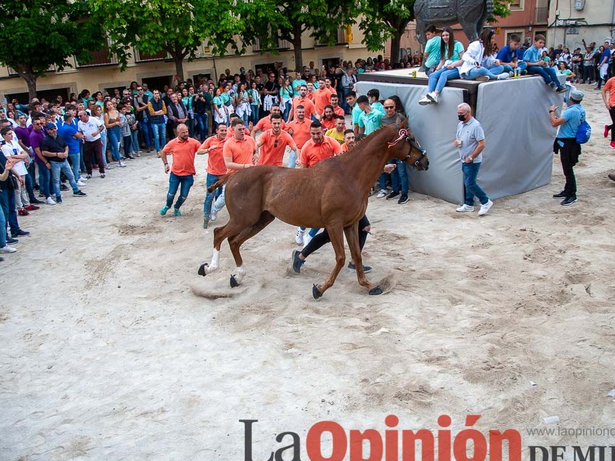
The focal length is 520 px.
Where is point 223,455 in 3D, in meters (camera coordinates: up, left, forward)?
(-1.71, 0.64, 4.00)

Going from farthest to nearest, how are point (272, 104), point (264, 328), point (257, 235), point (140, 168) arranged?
1. point (272, 104)
2. point (140, 168)
3. point (257, 235)
4. point (264, 328)

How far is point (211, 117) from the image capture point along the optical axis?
60.4 ft

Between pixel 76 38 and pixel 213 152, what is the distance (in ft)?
31.9

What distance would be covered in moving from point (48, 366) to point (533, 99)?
8775 millimetres

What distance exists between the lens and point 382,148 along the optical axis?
6449 millimetres

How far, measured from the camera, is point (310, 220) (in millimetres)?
6425

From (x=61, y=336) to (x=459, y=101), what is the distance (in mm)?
7066

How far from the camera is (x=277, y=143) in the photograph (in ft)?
27.5

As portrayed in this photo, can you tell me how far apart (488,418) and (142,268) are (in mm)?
5269

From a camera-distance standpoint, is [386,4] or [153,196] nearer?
[153,196]

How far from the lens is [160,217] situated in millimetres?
9938

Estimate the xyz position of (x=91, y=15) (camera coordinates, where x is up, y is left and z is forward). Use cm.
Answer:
(684, 687, 1660)

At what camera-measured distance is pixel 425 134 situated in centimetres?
989

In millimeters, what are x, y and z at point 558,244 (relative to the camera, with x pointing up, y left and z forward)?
(-207, -3600, 7545)

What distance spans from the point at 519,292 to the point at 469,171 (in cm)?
303

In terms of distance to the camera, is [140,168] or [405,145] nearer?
[405,145]

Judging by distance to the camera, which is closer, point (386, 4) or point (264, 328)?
point (264, 328)

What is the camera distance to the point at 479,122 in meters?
8.94

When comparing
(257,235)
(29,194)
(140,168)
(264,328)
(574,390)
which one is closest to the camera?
(574,390)

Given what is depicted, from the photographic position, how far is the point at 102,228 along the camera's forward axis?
950 centimetres

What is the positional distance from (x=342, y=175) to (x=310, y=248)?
46.0 inches

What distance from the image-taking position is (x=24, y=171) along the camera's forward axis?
10304 mm
